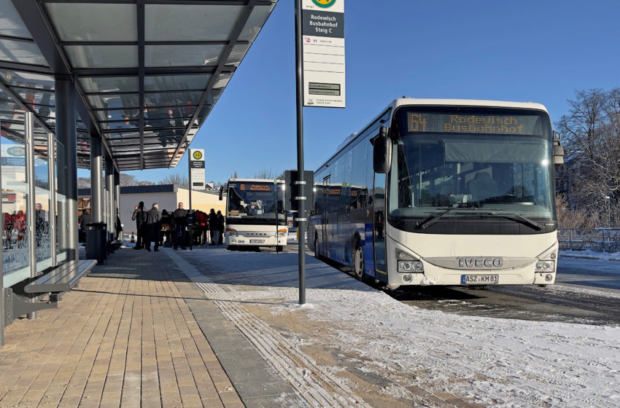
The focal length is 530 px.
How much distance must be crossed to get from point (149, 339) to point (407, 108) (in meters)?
5.13

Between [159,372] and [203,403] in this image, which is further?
[159,372]

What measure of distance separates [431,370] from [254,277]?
762 cm

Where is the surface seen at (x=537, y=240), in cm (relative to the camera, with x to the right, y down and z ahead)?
(347, 56, 812)

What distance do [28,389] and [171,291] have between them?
214 inches

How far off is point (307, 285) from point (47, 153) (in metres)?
4.96

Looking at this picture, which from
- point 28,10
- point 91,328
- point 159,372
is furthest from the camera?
point 28,10

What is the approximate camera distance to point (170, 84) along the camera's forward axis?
12.0 meters

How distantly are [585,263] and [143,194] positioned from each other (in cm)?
4717

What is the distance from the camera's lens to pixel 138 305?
794cm

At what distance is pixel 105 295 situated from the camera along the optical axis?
8.98 metres

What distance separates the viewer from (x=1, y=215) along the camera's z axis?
5086 mm

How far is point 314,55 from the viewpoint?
301 inches

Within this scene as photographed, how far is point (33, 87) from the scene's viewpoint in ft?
38.5

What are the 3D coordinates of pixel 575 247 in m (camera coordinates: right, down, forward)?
(11.45, 1.87, 22.98)

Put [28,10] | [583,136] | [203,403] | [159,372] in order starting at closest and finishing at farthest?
[203,403] < [159,372] < [28,10] < [583,136]

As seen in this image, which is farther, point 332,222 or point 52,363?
point 332,222

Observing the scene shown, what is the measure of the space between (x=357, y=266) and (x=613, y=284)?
537 cm

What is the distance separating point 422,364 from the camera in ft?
15.1

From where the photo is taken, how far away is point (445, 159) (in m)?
8.22

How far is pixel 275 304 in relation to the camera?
789 centimetres

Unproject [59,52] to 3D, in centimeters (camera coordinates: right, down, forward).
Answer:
(-444, -268, 946)

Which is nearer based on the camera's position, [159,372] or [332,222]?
[159,372]
